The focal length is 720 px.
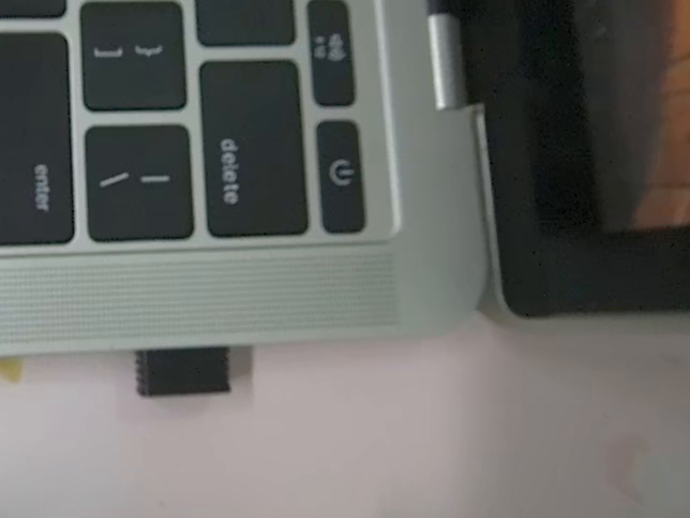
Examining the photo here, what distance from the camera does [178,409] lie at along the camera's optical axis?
118 mm

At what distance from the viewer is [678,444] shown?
6.15 inches

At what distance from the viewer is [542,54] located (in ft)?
0.400

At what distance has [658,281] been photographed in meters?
0.111

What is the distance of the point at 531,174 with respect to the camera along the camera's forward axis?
0.405 feet

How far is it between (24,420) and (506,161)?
0.086 meters

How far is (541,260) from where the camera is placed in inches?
4.87

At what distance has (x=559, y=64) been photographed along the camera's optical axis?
0.396ft

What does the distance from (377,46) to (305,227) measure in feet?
0.104

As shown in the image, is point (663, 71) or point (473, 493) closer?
point (663, 71)

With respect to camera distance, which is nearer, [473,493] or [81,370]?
[81,370]

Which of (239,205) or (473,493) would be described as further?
(473,493)

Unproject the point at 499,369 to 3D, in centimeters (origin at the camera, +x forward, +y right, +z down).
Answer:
(14.2, 2.4, 1.7)

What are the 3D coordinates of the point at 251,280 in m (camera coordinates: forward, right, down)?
(0.115, -0.015, 0.003)

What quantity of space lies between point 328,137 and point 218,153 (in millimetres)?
18

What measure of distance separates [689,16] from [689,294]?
0.032m

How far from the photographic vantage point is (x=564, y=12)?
4.73 inches
